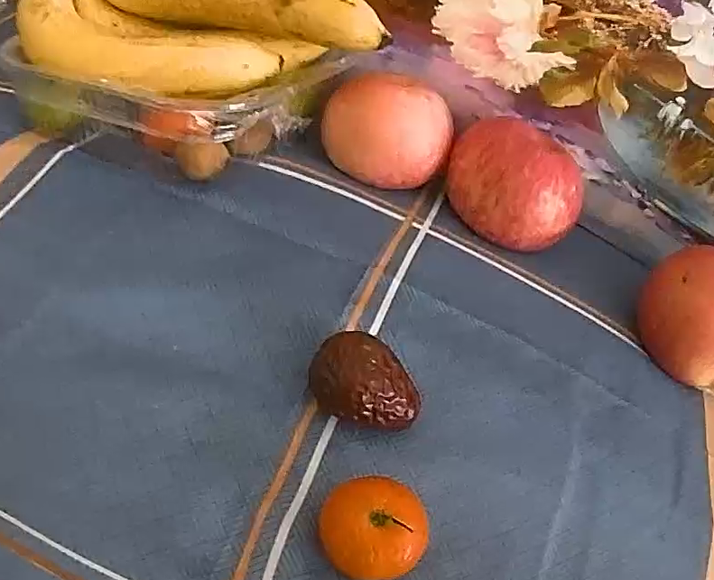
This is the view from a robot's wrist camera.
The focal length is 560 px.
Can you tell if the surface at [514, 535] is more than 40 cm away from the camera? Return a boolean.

False

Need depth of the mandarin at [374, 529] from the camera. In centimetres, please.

Looking through the camera, the mandarin at [374, 529] is about 15.8 cm away.

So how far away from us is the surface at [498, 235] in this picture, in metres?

The z-distance from the camera to the surface at [498, 235] is 0.293 m.

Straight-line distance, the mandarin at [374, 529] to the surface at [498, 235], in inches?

A string stretched from the mandarin at [374, 529] to the surface at [498, 235] would measure 7.3 in.

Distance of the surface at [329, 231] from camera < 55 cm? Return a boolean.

True

